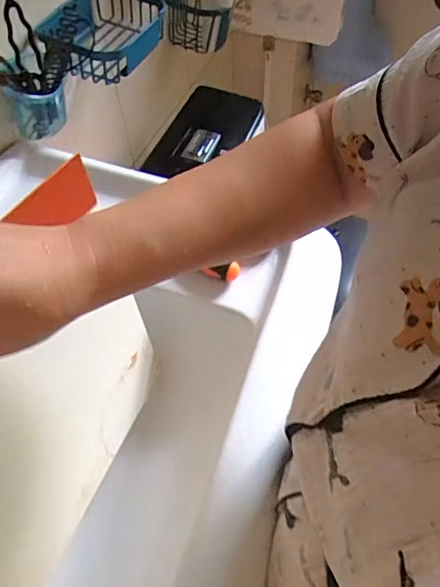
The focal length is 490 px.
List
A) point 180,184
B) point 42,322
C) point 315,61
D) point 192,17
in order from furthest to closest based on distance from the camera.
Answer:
point 315,61, point 192,17, point 180,184, point 42,322

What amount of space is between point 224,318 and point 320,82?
4.209 ft

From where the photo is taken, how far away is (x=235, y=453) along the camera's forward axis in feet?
1.48

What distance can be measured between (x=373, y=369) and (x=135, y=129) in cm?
110.6

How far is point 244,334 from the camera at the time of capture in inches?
21.54

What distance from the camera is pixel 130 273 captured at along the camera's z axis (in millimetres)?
292

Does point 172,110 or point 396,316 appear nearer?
point 396,316

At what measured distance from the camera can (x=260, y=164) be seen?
12.53 inches

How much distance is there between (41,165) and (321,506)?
574 millimetres

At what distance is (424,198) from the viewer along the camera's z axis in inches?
10.42

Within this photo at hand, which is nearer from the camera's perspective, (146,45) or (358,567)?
(358,567)

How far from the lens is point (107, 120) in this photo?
1.09 metres

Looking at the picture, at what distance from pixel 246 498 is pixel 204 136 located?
0.62 metres

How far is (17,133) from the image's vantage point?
2.158 ft

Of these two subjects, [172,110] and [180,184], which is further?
[172,110]

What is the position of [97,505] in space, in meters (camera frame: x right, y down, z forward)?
(-0.122, 0.208, 0.546)

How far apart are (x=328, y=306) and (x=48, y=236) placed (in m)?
0.35

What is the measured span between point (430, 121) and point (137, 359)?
0.39 m

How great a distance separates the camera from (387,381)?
0.761 ft

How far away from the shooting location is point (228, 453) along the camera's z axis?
45.3cm

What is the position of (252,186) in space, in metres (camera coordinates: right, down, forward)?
(0.021, -0.071, 0.315)

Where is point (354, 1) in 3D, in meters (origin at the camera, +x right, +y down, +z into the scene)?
(0.362, -0.786, 1.192)

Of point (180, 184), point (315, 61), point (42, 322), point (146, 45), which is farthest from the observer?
point (315, 61)
